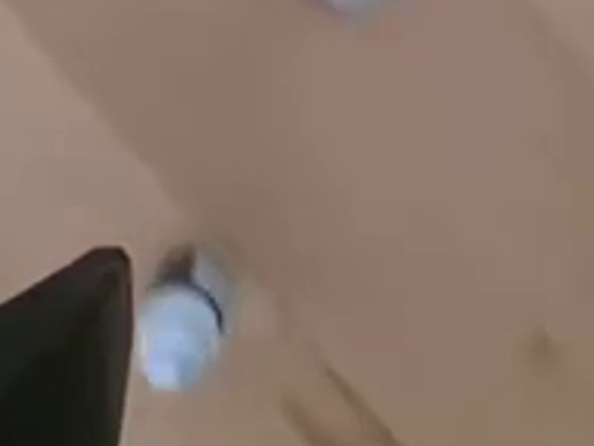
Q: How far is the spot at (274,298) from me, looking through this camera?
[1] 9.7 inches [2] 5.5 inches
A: 1
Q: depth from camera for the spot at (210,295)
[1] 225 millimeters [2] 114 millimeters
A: 1
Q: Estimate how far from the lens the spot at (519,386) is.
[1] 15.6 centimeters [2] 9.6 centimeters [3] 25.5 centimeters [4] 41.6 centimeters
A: 3
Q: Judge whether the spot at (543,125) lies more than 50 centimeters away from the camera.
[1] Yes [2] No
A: 2
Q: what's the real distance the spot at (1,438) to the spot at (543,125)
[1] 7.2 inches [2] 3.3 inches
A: 1
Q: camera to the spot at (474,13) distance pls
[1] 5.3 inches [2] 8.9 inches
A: 2
